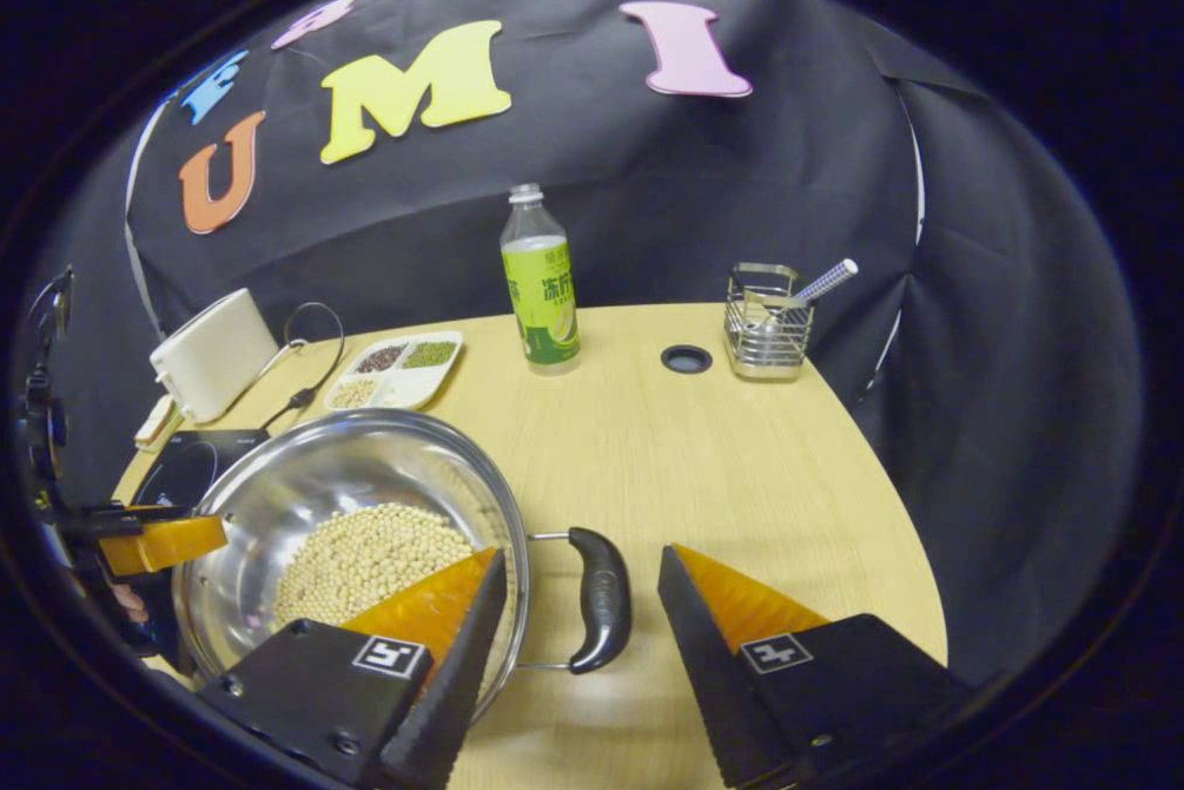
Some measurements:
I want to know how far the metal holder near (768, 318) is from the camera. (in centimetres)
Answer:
31.7 cm
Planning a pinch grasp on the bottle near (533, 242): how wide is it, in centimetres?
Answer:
5.7 cm
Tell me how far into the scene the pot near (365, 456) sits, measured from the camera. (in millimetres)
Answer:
254 mm
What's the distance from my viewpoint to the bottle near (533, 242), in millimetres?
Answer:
308 mm
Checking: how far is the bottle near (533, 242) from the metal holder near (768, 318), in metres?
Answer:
0.232 m
